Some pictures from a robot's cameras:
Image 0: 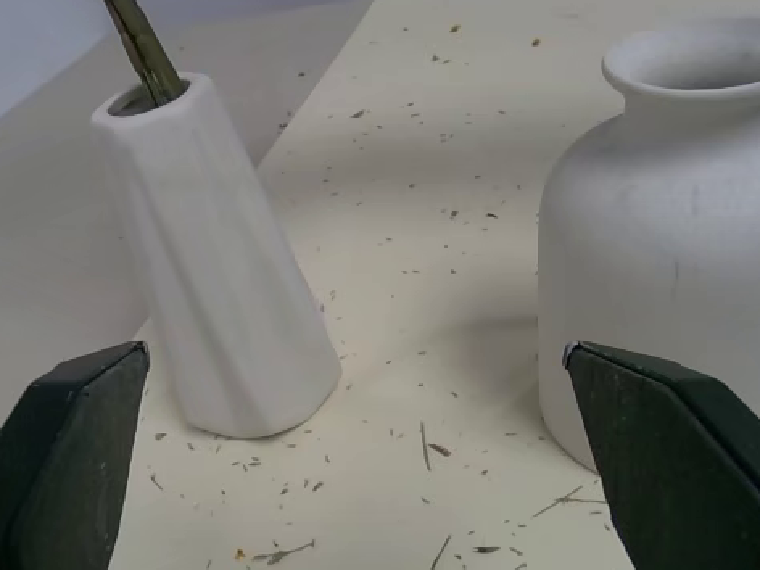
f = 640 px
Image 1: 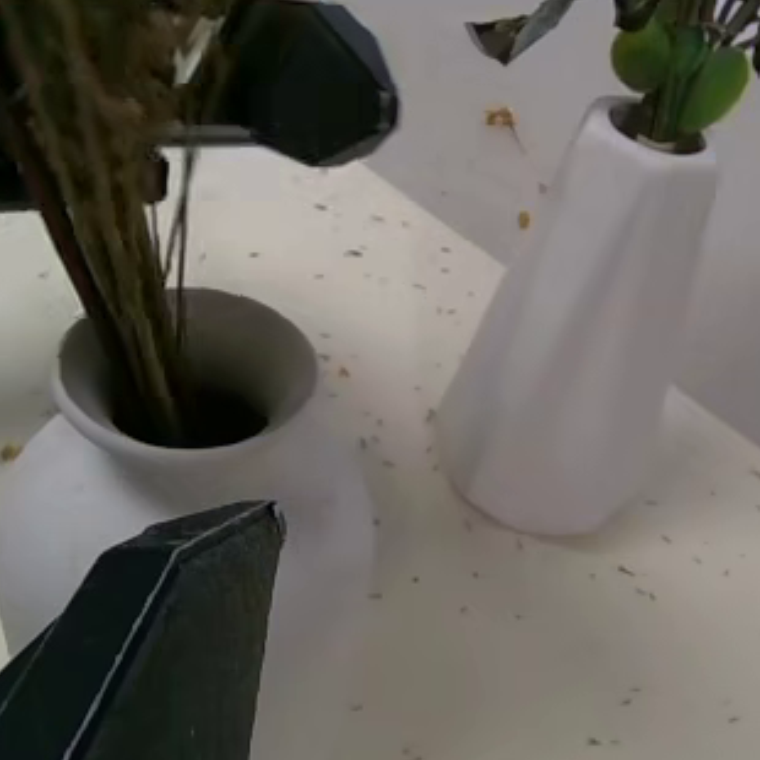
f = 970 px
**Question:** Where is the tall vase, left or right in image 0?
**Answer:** left

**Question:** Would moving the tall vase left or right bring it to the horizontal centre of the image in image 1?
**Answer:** left

